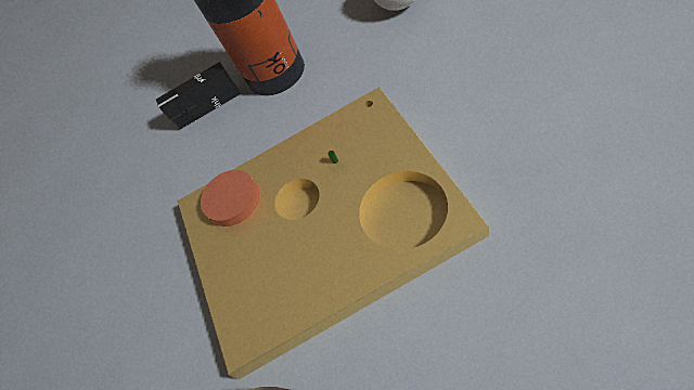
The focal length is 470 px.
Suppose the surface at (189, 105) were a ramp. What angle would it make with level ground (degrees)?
90

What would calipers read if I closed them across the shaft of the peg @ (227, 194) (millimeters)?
35

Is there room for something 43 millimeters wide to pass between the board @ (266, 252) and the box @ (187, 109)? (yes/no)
Yes.

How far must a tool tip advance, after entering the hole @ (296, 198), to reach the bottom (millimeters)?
11

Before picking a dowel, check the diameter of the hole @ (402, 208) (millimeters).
48

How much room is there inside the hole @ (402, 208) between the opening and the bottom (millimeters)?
10

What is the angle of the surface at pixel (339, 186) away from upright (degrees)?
90

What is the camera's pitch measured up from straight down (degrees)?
35

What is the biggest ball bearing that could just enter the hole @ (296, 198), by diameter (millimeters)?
28

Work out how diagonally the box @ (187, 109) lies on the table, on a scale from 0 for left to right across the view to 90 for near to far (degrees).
27

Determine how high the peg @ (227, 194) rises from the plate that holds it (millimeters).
8

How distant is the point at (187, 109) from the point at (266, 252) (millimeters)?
142

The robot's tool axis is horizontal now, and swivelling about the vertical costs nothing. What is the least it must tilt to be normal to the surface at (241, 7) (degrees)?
0

